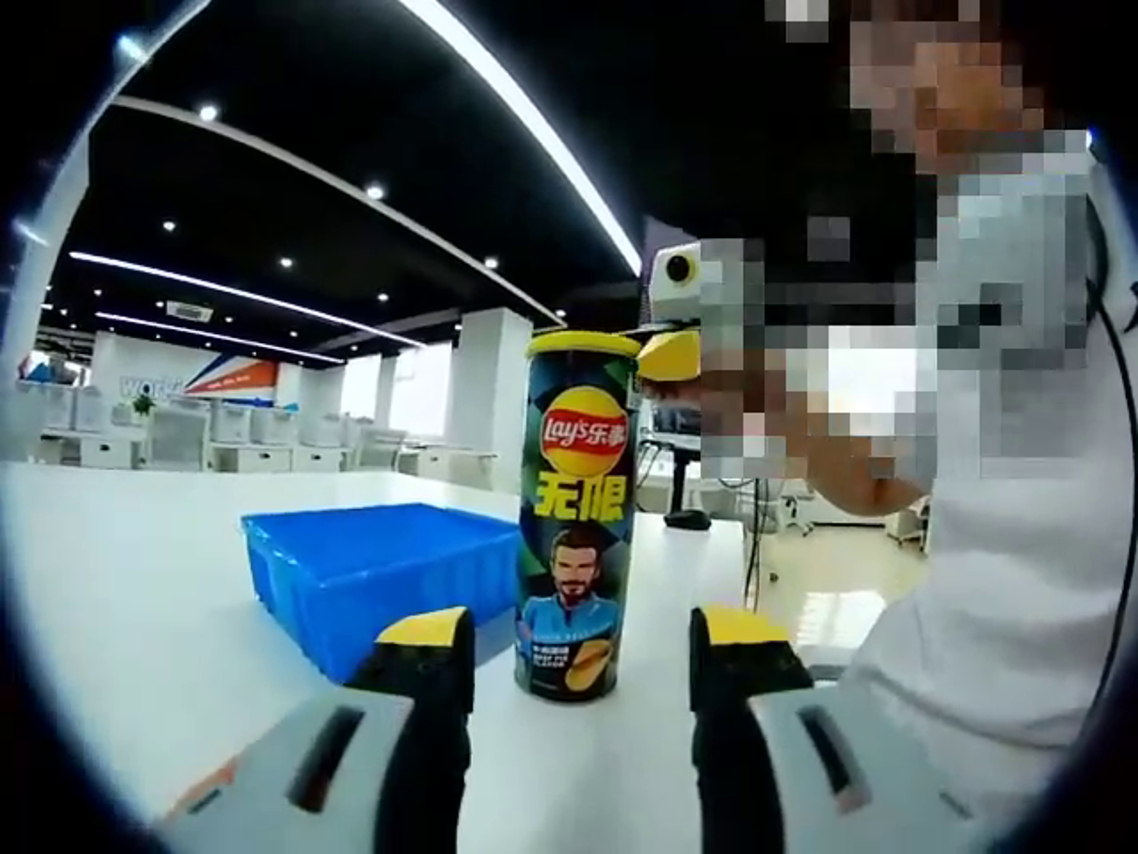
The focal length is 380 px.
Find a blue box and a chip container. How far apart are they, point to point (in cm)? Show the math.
Blue box: pixel (377, 573), depth ~ 17.7 cm
Chip container: pixel (575, 513), depth ~ 18.1 cm
Offset across the image ~ 11.7 cm
Depth offset = 18.1 - 17.7 = 0.4 cm
Total distance = sqrt(offset across the image**2 + depth offset**2) = sqrt(11.7**2 + 0.4**2) = 11.7 cm
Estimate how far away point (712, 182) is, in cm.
211.4
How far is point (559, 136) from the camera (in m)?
1.569
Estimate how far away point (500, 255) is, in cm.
346.5
